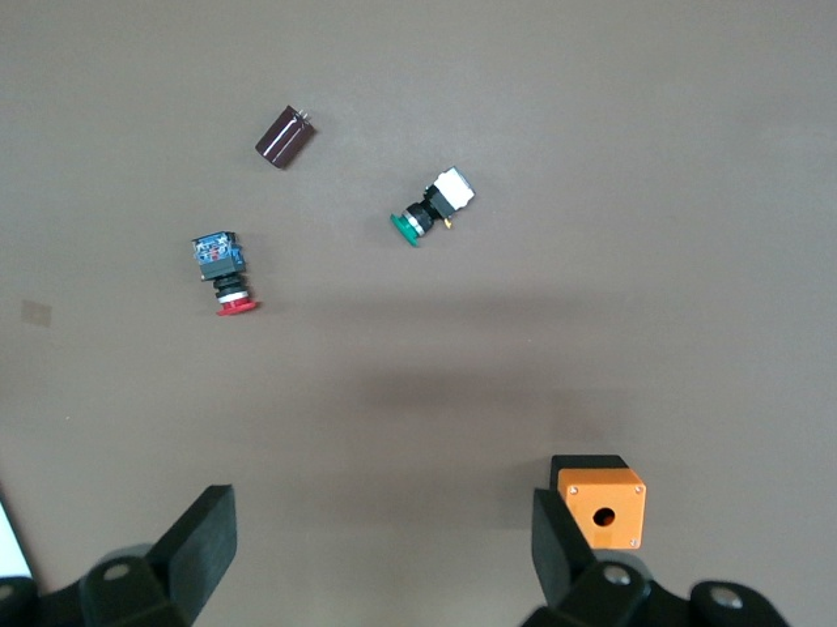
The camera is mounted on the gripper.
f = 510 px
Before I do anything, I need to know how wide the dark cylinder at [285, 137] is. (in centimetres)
3.2 centimetres
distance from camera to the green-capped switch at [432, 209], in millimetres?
480 millimetres
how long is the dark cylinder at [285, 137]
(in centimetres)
5.4 centimetres
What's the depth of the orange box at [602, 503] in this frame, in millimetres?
496 millimetres
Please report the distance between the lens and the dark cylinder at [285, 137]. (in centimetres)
46.4 centimetres
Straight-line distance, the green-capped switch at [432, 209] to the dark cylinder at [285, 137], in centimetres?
15.0 centimetres
